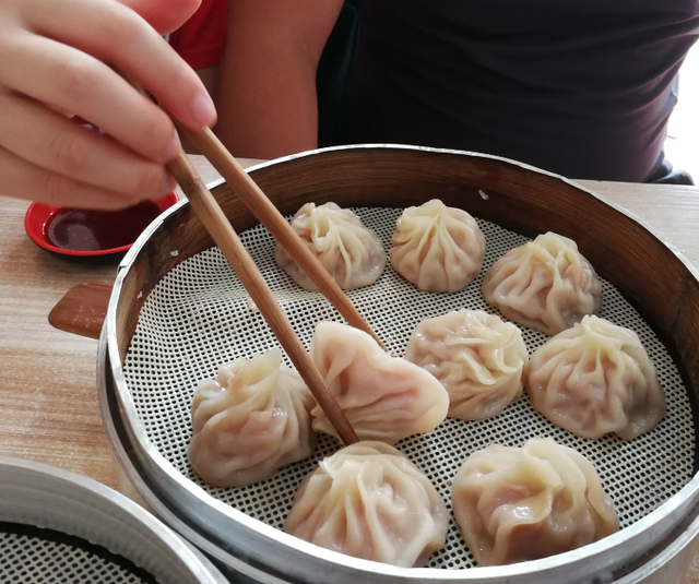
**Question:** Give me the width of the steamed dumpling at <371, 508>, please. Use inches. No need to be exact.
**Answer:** 2

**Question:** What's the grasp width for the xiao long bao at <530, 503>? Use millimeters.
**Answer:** 60

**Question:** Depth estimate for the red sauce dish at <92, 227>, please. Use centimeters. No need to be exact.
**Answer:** 52

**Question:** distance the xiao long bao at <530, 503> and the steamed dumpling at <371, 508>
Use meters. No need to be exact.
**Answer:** 0.06

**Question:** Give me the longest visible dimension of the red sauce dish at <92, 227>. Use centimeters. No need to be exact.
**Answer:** 8

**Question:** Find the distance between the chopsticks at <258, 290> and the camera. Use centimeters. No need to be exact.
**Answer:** 35

